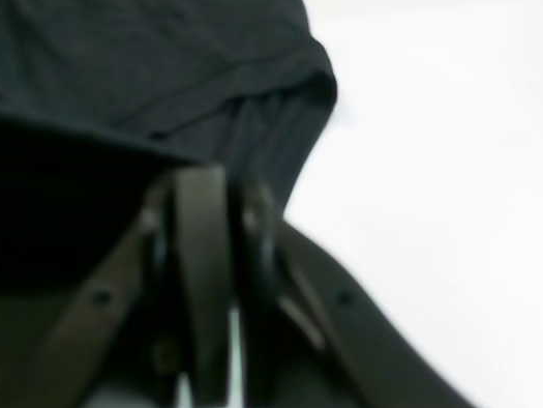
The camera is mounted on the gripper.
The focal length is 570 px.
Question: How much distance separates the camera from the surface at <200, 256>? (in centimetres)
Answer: About 9.8cm

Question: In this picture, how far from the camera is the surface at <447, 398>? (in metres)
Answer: About 0.064m

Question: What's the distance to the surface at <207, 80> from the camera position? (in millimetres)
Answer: About 293mm

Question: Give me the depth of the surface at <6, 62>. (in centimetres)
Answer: About 29.7cm

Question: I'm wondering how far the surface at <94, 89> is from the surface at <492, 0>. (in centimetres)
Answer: About 21.8cm

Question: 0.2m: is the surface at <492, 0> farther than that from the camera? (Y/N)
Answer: Y

